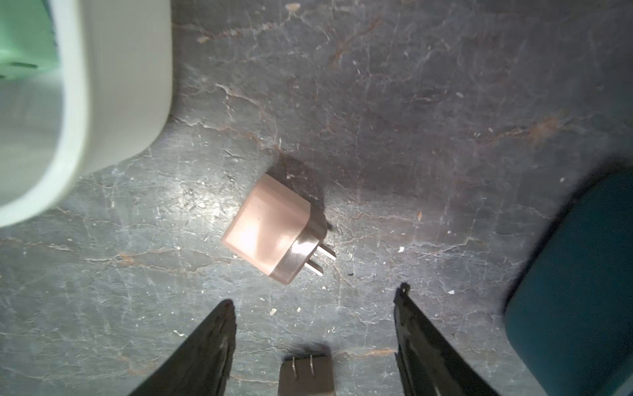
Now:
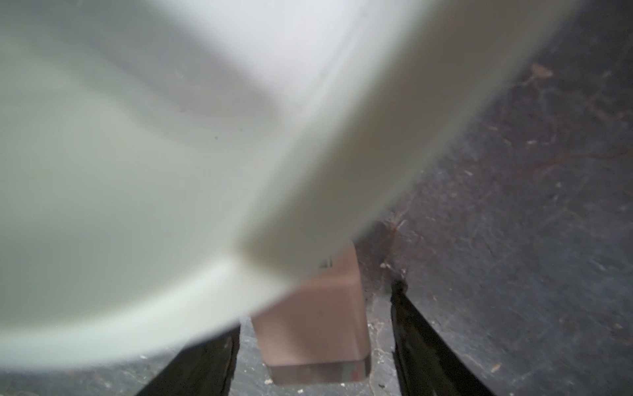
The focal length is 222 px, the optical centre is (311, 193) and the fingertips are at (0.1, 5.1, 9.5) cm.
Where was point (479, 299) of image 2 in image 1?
[365, 166]
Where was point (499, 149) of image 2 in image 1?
[304, 62]
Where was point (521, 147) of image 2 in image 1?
[314, 53]
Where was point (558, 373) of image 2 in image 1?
[467, 195]
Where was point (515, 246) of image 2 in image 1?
[359, 116]
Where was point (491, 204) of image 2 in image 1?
[323, 98]
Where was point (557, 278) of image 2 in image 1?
[404, 123]
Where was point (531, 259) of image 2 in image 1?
[377, 120]
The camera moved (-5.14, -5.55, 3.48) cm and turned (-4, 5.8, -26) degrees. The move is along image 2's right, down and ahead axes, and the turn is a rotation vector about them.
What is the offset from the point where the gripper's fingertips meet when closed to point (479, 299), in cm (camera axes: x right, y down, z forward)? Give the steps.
In image 1: (365, 166)
Lens distortion: small
Corrected for the turn = (365, 166) rotated by (4, -5.8, 26) degrees = (352, 173)
Shift in x = 352 - 479 = -127 px
Pixels from centre = 352 - 311 = 41 px
Depth = (focal length · move right - pixels from centre · move ahead) / shift = (222 · (-5.14) - 41 · 3.48) / (-127) = (-1141.08 - 142.68) / (-127) = -1283.76 / (-127) = 10.1 cm
Right of the camera ≈ 7.6 cm
Down from the camera ≈ 4.5 cm
Offset = (right, down, depth) - fingertips = (7.6, 4.5, 10.1) - (0.1, 5.1, 9.5) = (7.5, -0.6, 0.6) cm
Is that point where the fingertips would close? no
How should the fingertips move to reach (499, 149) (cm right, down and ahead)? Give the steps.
In image 1: (304, 62)
Lens distortion: small
Corrected for the turn = (304, 62) rotated by (4, -5.8, 26) degrees = (346, 47)
Shift in x = 346 - 499 = -153 px
Pixels from centre = 346 - 311 = 35 px
Depth = (focal length · move right - pixels from centre · move ahead) / shift = (222 · (-5.14) - 35 · 3.48) / (-153) = (-1141.08 - 121.8) / (-153) = -1262.88 / (-153) = 8.3 cm
Right of the camera = (x - centre x) · depth / focal length = (499 - 311) · 8.3 / 222 = 7.0 cm
Down from the camera = (y - centre y) · depth / focal length = (149 - 193) · 8.3 / 222 = -1.6 cm
Offset = (right, down, depth) - fingertips = (7.0, -1.6, 8.3) - (0.1, 5.1, 9.5) = (6.9, -6.7, -1.2) cm
Is that point where the fingertips would close? no
